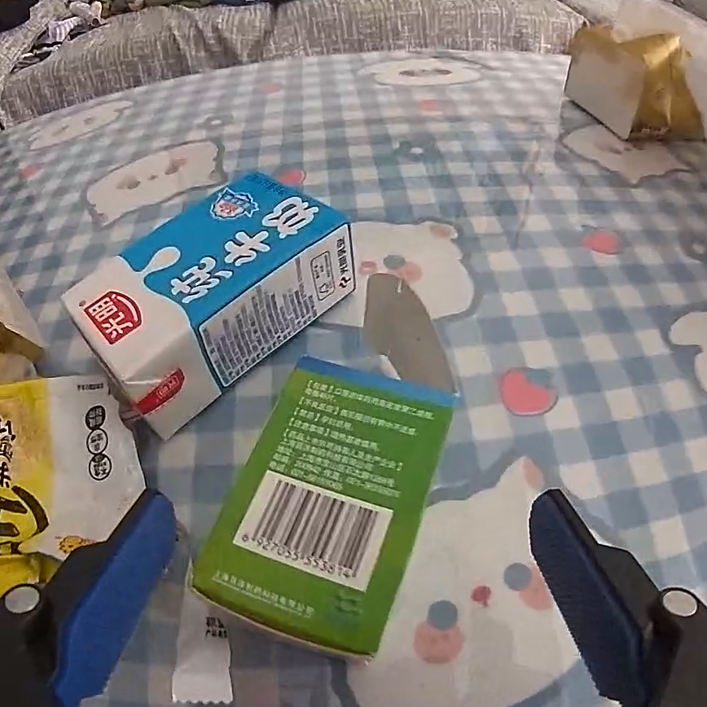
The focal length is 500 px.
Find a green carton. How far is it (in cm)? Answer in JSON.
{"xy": [335, 495], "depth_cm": 11.8}
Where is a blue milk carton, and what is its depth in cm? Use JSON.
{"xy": [214, 290], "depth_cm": 17.4}
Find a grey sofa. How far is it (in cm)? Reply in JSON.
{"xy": [344, 5], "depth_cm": 78.0}
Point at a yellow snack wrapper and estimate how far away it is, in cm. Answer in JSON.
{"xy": [27, 477], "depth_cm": 14.7}
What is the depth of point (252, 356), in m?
0.195
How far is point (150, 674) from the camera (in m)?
0.131
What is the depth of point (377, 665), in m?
0.134
